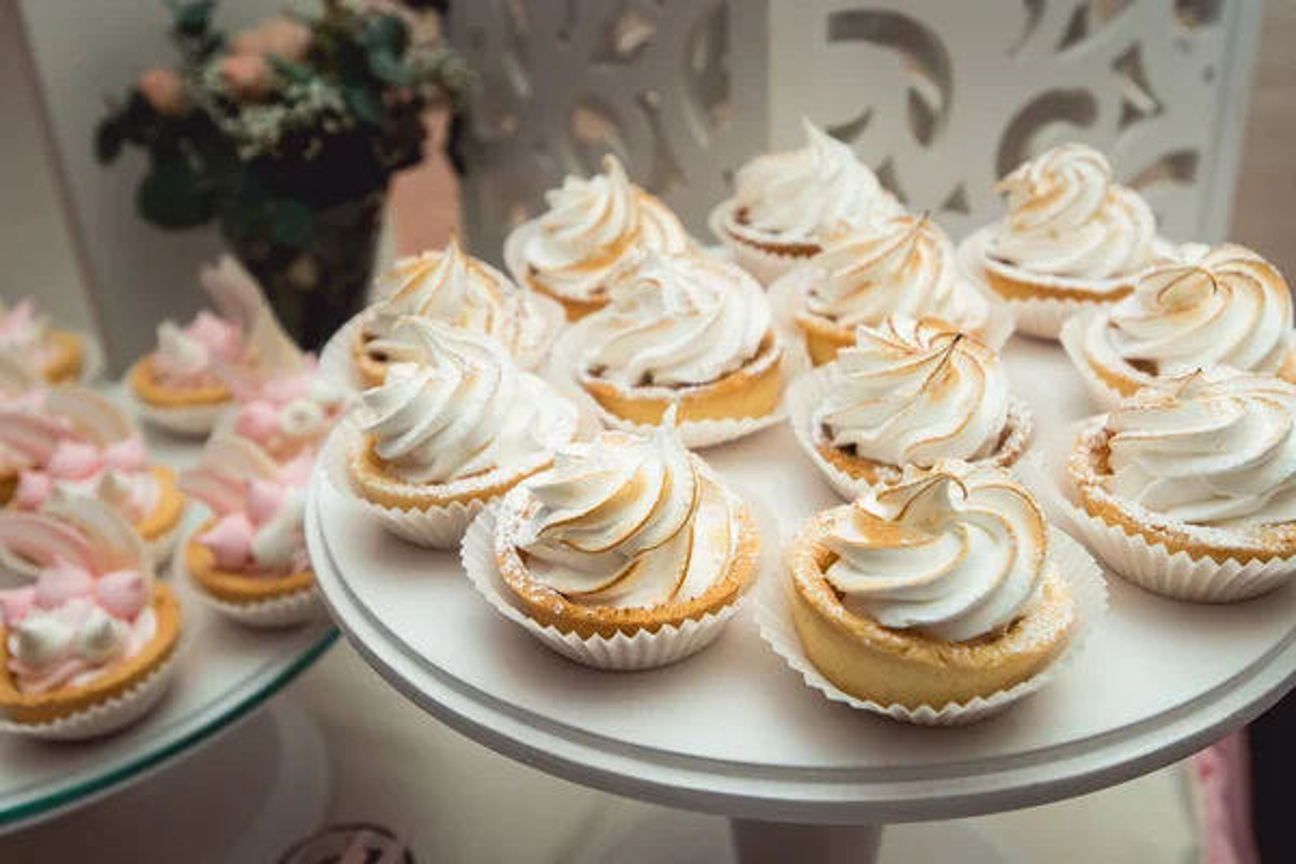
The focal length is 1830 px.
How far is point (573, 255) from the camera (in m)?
0.70
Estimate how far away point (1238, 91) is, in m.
0.78
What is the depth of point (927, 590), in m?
0.47
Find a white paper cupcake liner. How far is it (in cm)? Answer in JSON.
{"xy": [951, 711], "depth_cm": 45.9}
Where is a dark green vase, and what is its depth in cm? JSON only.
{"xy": [318, 271], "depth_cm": 96.6}
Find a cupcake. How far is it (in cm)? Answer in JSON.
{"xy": [932, 588], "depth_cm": 46.8}
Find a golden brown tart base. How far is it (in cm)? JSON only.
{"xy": [914, 653], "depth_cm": 46.2}
